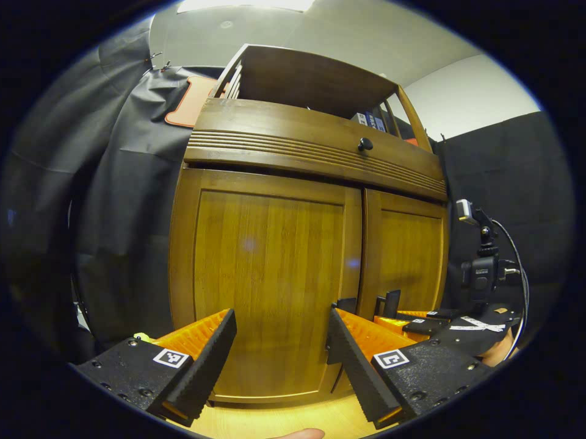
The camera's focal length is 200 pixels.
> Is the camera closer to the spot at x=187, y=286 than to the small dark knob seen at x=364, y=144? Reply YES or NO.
YES
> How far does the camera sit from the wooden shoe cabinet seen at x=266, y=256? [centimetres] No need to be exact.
24
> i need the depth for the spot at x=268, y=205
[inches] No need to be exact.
10
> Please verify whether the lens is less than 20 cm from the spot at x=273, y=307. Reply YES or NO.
NO
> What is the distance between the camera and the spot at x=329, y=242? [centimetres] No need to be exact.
27
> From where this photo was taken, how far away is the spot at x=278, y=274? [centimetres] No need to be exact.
24
